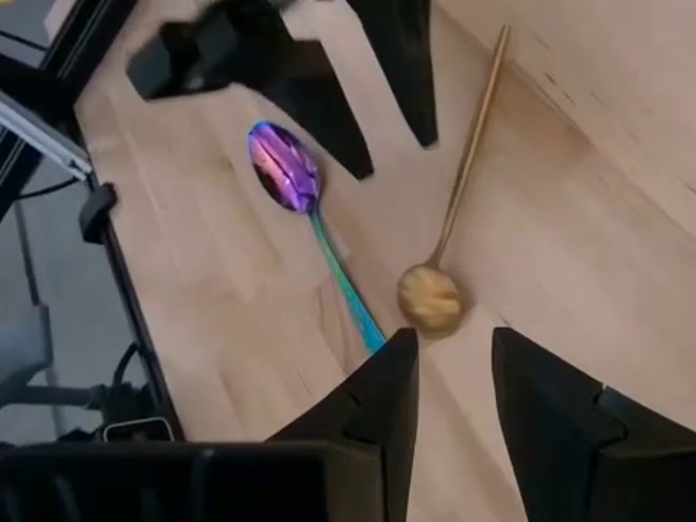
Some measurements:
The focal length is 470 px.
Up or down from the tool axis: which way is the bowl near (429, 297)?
Down.
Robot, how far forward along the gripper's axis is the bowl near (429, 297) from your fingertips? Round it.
About 13 centimeters.
